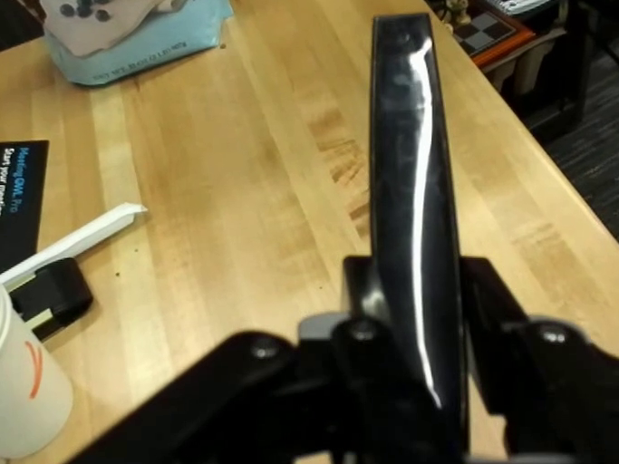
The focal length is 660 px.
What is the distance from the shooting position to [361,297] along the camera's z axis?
144 mm

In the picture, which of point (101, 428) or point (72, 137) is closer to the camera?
point (101, 428)

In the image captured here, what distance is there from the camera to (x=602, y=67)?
186.0cm

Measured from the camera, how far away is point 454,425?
141mm

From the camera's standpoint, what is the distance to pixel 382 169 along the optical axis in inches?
6.58

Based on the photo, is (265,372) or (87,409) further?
(87,409)

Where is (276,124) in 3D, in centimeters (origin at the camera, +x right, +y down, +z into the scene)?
(-2.4, -8.0, 49.5)

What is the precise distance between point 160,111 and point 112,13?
0.081m

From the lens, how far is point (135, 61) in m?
0.545

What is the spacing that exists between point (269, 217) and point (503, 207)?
5.86 inches

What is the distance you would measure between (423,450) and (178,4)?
502 millimetres

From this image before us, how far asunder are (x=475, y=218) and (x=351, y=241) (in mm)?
77

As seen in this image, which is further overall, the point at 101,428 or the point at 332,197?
the point at 332,197

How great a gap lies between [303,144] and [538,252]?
0.595ft

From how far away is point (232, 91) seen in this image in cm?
53.1

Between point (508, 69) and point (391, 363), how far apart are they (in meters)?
1.464

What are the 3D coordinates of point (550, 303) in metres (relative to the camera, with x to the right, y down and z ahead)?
(0.130, 0.039, 0.362)

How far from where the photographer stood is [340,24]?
1.810 ft

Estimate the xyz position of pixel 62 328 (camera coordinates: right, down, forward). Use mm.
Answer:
(-157, 61, 421)

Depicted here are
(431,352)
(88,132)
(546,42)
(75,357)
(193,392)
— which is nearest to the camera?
(193,392)

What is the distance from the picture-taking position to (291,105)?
0.505 metres

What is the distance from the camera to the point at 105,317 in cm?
42.0

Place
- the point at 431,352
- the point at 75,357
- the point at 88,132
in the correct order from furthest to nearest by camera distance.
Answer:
the point at 88,132 > the point at 75,357 > the point at 431,352
